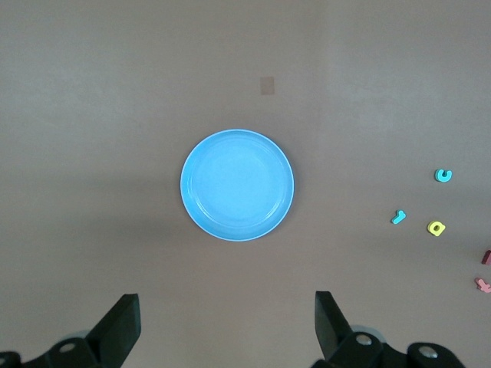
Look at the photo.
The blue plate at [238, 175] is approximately 19.7 cm in width.
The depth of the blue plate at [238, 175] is 53.3 cm.
